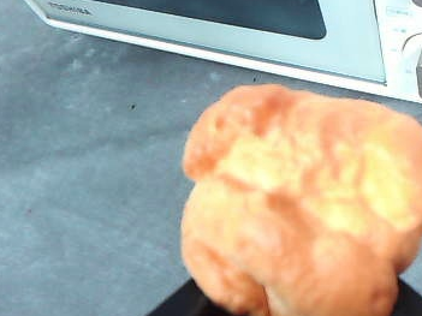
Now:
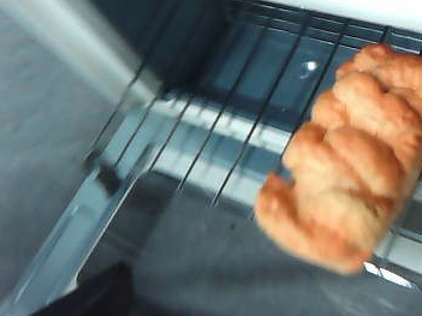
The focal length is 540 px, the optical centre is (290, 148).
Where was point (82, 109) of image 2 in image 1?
[14, 32]
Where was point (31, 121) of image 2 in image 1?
out of view
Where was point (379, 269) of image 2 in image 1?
hidden
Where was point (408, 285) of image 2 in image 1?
hidden
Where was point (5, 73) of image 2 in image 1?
out of view
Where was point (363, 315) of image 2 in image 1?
hidden
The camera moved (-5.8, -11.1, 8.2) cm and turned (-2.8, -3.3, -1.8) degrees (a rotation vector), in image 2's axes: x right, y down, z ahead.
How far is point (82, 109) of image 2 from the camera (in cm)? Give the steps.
Match in image 1: (14, 32)
Lens distortion: small
Corrected for the turn = (14, 32) rotated by (2.8, 3.3, 1.8) degrees = (53, 0)
Shift in y = 0 - 109 = -109 px
Pixels from centre = 0 - 148 = -148 px
Depth = (focal length × move down - pixels from centre × move ahead) / shift = (540 × (-11.1) - (-148) × 8.2) / (-109) = (-5994 - (-1213.6)) / (-109) = -4780.4 / (-109) = 43.9 cm
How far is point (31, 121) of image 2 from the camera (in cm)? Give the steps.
Match in image 1: out of view, so can't triangulate
Depth by eye ≈ 44.5 cm
